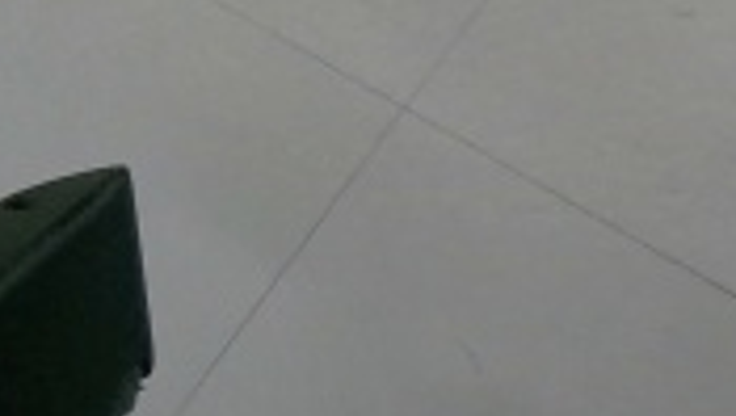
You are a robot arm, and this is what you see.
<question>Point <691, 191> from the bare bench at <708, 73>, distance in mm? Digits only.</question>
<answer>29</answer>
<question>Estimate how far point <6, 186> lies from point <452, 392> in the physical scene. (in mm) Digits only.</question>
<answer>110</answer>
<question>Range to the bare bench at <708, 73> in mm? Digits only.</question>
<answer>196</answer>
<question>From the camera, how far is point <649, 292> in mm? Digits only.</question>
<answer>182</answer>
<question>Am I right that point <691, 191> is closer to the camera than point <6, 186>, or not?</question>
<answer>Yes</answer>
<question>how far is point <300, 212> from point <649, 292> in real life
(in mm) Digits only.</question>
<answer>76</answer>
